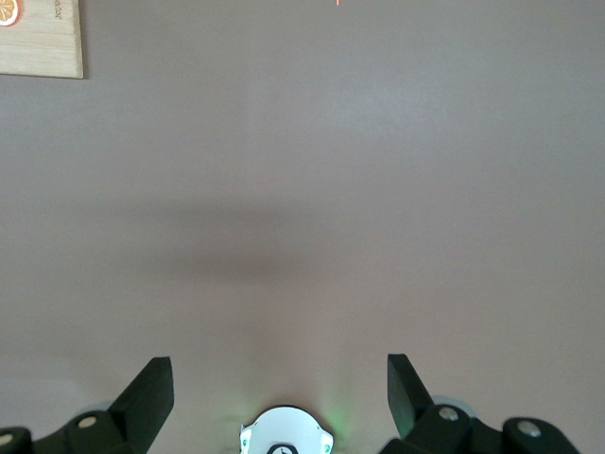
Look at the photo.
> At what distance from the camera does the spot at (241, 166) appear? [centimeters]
The spot at (241, 166) has a depth from the camera of 64 cm.
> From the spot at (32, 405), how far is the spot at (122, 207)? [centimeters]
The Euclidean distance from the spot at (32, 405) to the spot at (122, 207) measures 49 cm.
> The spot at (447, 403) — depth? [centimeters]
The spot at (447, 403) lies at roughly 72 cm from the camera.
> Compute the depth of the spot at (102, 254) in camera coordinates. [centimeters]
The camera is separated from the spot at (102, 254) by 68 cm.
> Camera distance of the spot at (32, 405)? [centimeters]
The depth of the spot at (32, 405) is 76 cm.
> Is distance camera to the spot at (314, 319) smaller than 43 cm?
no
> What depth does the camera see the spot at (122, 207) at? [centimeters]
From the lens, the spot at (122, 207) is about 66 cm away.
